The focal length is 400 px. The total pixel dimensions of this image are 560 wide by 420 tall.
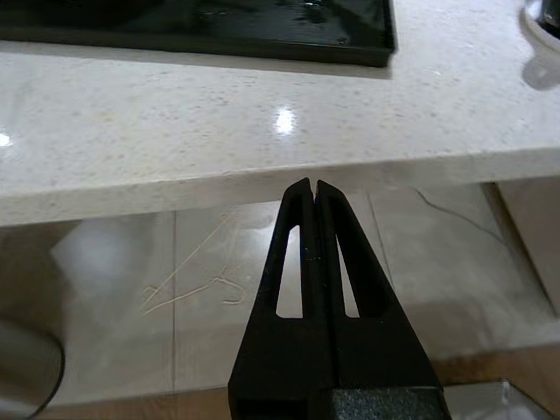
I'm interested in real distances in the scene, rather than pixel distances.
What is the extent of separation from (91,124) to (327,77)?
184 millimetres

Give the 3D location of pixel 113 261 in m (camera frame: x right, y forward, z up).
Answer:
(-0.508, 1.221, -0.158)

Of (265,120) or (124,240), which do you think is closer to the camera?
(265,120)

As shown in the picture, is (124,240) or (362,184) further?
(124,240)

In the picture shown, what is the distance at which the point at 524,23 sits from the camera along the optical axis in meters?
0.348

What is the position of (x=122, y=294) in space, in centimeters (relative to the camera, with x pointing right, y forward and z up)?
(-46.4, 117.8, -25.1)

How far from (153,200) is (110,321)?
3.287 feet

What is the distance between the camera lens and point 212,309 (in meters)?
1.159

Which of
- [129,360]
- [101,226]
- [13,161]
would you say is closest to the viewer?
[13,161]

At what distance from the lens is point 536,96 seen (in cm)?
30.5

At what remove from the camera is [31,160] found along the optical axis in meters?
0.282

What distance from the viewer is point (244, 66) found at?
0.329 metres

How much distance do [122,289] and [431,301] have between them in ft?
2.980

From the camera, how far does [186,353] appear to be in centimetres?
110.6

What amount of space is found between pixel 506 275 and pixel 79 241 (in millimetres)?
1311

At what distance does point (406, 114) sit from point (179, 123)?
17.0cm

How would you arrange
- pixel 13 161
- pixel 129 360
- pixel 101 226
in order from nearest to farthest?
pixel 13 161
pixel 129 360
pixel 101 226

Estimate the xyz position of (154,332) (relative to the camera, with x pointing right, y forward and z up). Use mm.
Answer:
(-355, 1130, -349)

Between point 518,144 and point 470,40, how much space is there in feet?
0.366

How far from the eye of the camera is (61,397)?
105.8cm

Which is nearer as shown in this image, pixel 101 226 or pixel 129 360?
pixel 129 360

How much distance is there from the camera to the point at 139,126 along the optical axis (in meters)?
0.299

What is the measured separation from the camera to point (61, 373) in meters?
1.073
